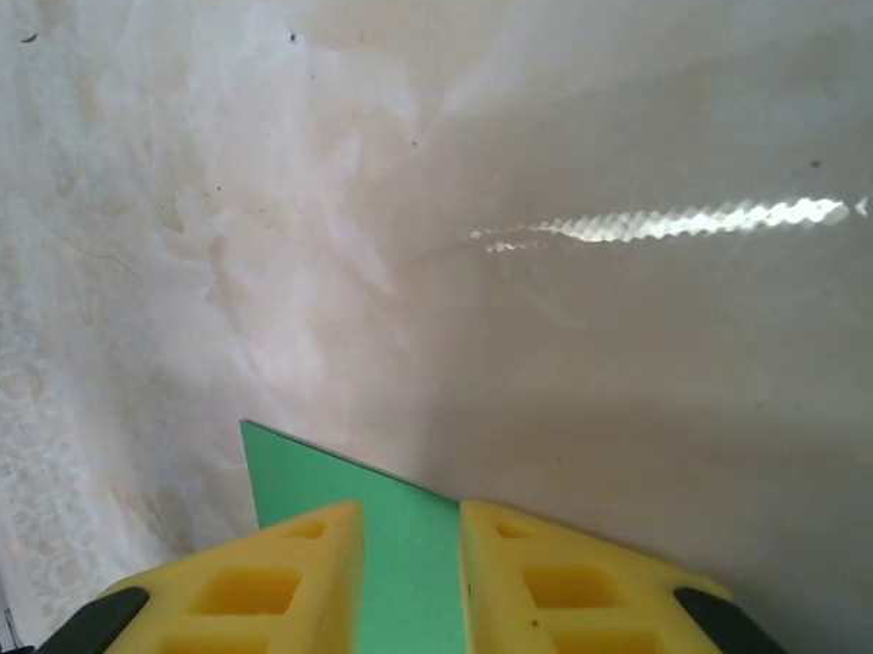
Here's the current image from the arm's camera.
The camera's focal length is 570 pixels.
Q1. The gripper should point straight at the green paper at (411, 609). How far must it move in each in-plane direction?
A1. Left 0.0 cm, then down 2.8 cm.

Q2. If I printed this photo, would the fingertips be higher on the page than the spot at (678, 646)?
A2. Yes.

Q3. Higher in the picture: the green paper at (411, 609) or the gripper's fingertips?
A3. The gripper's fingertips.

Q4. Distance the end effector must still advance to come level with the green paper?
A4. ~0.6 cm.

